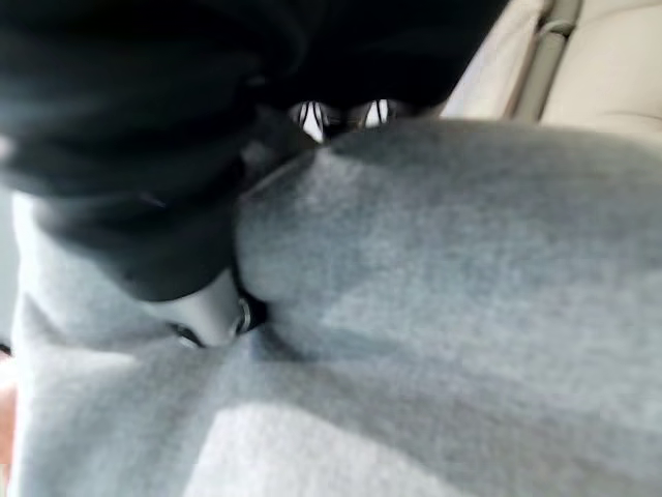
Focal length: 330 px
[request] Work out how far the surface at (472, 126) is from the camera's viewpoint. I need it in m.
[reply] The distance between the lens and the surface at (472, 126) is 0.062 meters.
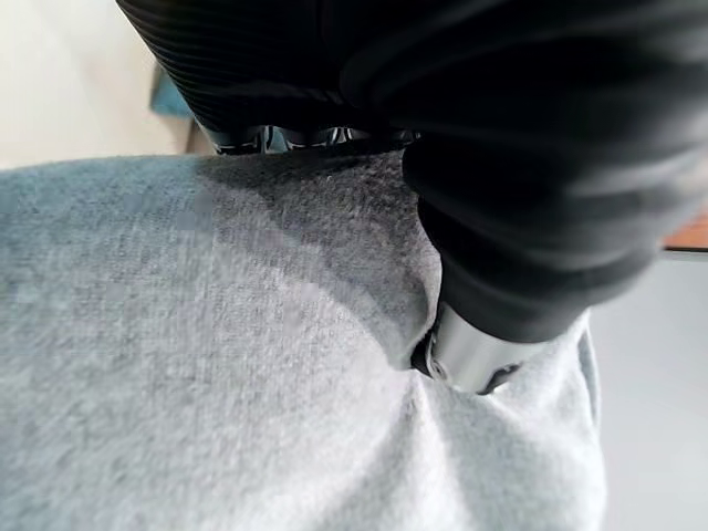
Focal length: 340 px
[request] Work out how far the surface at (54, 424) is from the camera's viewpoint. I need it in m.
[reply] The distance between the lens and the surface at (54, 424) is 0.075 meters.
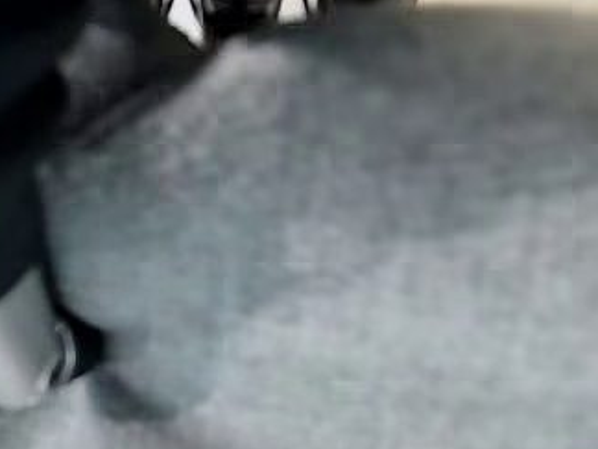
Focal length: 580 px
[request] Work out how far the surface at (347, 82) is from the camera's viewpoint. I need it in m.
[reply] The distance between the lens and the surface at (347, 82) is 0.067 meters.
